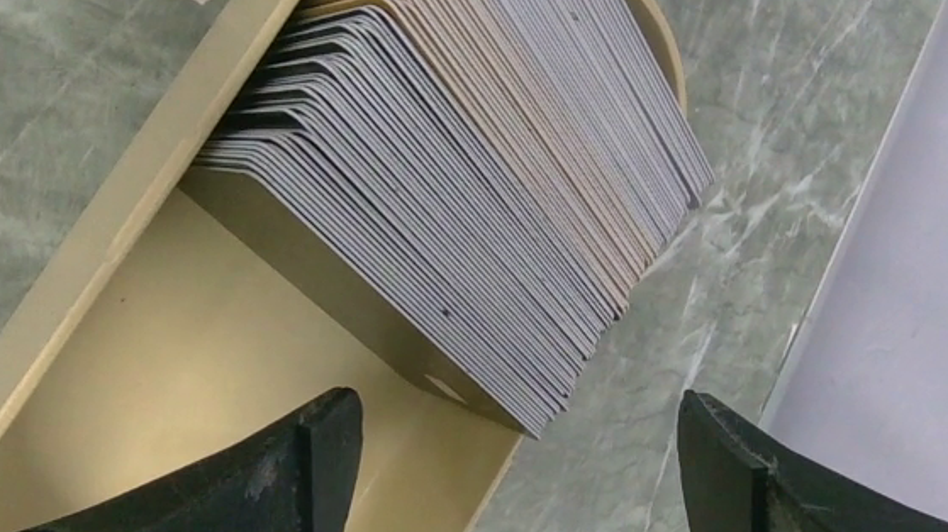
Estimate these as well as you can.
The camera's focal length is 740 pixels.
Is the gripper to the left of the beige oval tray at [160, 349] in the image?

no

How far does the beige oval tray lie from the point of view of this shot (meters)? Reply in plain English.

It's 0.162 m away.

